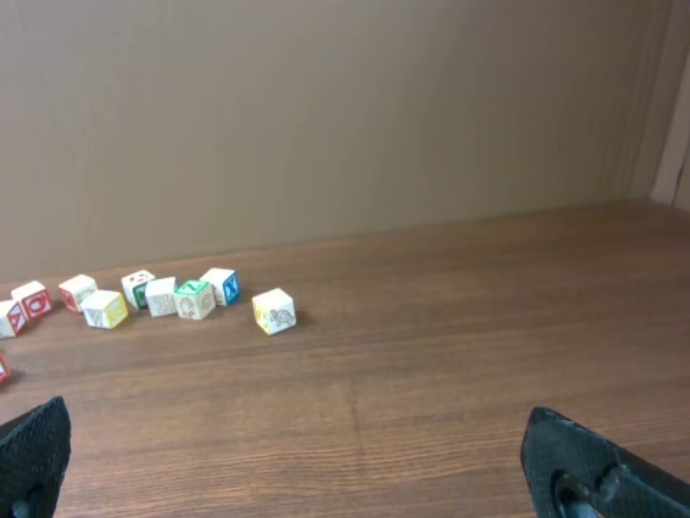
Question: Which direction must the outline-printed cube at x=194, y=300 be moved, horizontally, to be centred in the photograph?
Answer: right

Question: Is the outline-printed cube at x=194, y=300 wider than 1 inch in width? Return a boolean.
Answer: true

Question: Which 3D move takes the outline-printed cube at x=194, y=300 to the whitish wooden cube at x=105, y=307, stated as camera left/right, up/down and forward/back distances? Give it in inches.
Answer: left: 3.7 inches, down: 0.3 inches, forward: 0.0 inches

